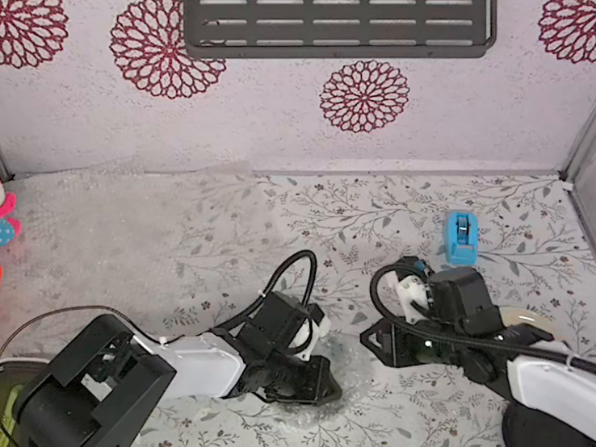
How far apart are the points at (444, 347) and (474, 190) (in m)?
0.57
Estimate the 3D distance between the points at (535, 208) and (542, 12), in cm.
37.7
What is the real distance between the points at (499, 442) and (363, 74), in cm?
66.4
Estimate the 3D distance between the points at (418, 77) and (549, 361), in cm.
66.4
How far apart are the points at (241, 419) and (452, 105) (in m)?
0.71
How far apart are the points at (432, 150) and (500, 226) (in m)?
0.21
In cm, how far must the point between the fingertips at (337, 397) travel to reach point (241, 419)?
15.2
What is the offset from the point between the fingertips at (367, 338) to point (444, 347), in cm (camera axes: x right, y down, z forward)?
7.0, -1.5, -14.9
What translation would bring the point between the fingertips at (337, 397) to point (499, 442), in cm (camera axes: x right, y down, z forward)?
23.3, 5.7, -3.6
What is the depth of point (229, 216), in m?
1.18
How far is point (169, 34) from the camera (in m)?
1.04
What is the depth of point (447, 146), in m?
1.24
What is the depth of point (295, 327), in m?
0.80
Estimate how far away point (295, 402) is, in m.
0.84
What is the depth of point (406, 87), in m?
1.14
